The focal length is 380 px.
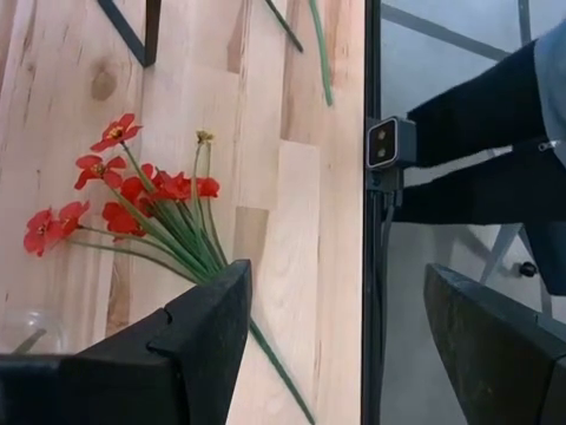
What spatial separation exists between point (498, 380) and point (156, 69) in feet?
1.13

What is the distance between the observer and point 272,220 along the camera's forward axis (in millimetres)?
357

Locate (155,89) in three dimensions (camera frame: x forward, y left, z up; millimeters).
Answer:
(336, 109, 106)

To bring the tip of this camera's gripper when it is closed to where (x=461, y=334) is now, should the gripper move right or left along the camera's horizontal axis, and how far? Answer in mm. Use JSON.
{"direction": "right", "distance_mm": 23}

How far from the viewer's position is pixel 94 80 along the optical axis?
319mm

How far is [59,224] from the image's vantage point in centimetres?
26.7

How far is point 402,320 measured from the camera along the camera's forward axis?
1.38 meters

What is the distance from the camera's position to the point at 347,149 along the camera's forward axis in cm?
39.7

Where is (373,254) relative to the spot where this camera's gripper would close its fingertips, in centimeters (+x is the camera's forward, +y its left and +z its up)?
(28.2, -7.6, -2.3)

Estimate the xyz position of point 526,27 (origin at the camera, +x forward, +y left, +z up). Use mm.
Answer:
(1936, -1297, 984)

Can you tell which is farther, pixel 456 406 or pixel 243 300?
pixel 456 406

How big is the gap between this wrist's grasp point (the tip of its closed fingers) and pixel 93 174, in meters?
0.21

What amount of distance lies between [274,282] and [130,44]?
0.789 ft

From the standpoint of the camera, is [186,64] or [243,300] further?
[186,64]

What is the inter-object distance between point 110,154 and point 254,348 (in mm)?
200

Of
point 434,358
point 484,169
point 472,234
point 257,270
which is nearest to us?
point 257,270

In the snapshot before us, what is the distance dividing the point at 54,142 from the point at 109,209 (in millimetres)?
66

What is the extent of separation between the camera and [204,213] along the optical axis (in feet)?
1.09

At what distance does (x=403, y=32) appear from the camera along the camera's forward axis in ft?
5.25

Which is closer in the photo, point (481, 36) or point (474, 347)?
point (474, 347)

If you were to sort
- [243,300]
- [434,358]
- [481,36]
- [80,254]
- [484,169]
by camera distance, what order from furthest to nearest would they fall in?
1. [481,36]
2. [434,358]
3. [484,169]
4. [80,254]
5. [243,300]

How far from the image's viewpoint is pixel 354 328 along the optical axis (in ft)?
1.22

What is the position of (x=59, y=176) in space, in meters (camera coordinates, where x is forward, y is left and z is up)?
(0.301, 0.169, 0.027)

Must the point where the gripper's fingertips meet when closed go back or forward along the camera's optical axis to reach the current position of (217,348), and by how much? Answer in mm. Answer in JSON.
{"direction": "back", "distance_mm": 28}

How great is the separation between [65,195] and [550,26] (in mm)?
2598

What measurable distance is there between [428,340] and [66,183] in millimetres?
1414

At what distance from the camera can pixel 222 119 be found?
353 millimetres
